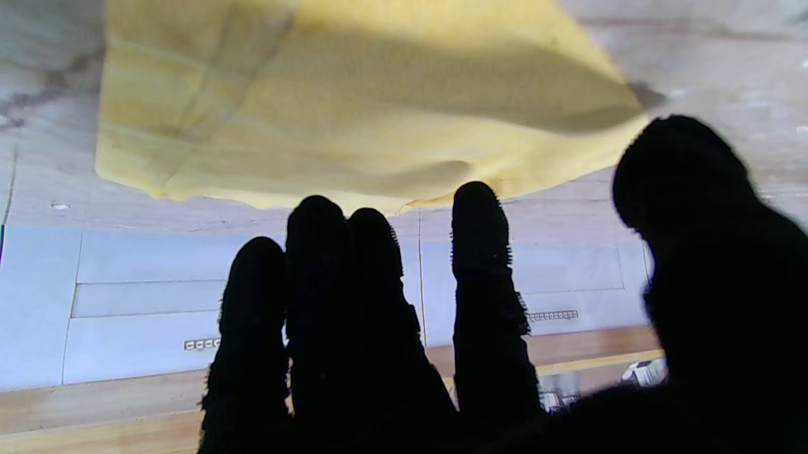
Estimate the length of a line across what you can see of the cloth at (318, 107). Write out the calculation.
Physical size: about 14.2 cm
Endpoints: (99, 107), (644, 107)
Apparent size = 644 - 99 = 545 px
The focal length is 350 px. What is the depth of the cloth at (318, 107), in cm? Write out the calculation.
Depth = focal length * physical size / apparent size = 350 * 14.2 / 545 = 9.1 cm
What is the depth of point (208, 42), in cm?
6.5
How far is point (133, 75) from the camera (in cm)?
7.5
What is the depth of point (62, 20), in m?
0.059
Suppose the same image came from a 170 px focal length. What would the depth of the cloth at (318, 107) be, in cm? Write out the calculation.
Depth = focal length * physical size / apparent size = 170 * 14.2 / 545 = 4.4 cm
